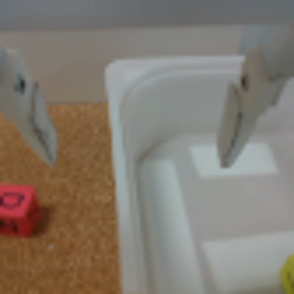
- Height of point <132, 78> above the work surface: 98 millimetres
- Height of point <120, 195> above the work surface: 100 millimetres
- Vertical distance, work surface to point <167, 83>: 83 millimetres
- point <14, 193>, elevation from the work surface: 37 millimetres
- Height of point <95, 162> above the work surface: 0 millimetres
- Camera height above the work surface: 319 millimetres
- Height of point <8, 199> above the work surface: 36 millimetres
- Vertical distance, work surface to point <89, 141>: 0 millimetres
